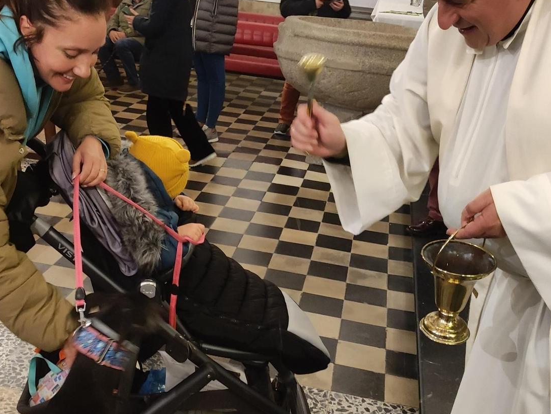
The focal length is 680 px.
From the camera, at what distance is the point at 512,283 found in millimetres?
1750

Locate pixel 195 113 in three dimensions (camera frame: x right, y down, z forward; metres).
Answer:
(-0.82, -0.96, 6.88)

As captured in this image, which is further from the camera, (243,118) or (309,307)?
(243,118)

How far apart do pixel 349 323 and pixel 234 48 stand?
6785mm

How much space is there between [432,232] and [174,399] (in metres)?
3.03

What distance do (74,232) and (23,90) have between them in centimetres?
36

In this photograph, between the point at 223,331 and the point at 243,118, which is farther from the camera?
the point at 243,118

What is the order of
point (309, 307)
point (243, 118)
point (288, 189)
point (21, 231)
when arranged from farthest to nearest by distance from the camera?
point (243, 118)
point (288, 189)
point (309, 307)
point (21, 231)

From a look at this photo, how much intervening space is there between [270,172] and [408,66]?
11.9ft

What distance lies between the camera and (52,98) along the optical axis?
1.73 m

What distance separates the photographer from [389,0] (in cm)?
734

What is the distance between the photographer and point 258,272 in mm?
3763

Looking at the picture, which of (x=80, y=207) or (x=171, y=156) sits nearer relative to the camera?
(x=80, y=207)

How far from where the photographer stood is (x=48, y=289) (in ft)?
5.33

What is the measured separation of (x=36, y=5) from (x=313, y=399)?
1.89 m

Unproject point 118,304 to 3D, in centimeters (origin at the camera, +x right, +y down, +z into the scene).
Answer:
(-37, 23, 158)

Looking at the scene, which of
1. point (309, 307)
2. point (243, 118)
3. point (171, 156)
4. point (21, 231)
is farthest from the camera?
point (243, 118)

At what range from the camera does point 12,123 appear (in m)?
1.51

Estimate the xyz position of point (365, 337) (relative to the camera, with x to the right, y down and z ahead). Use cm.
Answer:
(42, 62, 326)

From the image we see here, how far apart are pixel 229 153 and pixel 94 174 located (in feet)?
13.9

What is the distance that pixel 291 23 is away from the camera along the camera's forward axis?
4.32 metres

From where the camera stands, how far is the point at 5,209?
1.67 m

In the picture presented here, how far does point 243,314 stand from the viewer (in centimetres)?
188
